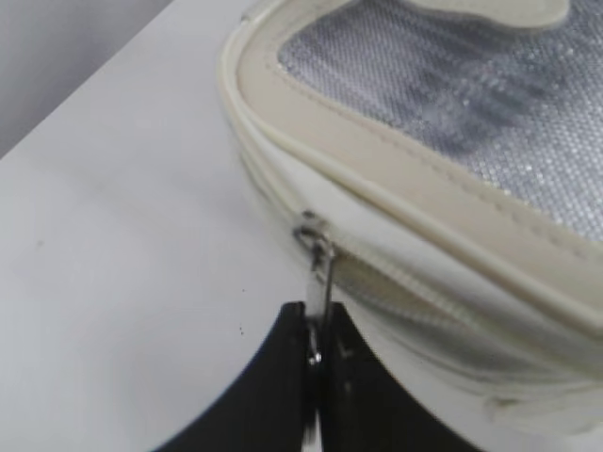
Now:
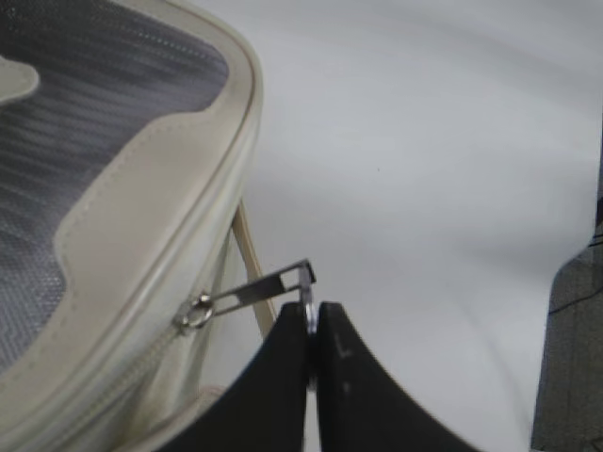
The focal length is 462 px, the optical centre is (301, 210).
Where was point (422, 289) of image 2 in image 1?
out of view
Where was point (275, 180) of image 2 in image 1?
out of view
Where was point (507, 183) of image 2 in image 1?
out of view
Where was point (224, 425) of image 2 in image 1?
on the gripper
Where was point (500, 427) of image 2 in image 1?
out of view
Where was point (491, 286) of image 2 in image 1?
out of view
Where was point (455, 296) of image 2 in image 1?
out of view
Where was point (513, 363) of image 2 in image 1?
out of view
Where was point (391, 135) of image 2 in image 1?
out of view
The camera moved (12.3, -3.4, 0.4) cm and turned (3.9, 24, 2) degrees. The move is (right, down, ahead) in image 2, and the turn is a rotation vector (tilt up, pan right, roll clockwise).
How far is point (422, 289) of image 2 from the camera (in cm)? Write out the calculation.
In image 1: out of view, so can't triangulate
Estimated depth ≈ 29.3 cm
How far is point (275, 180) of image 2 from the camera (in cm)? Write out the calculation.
In image 1: out of view, so can't triangulate
Estimated depth ≈ 32.4 cm
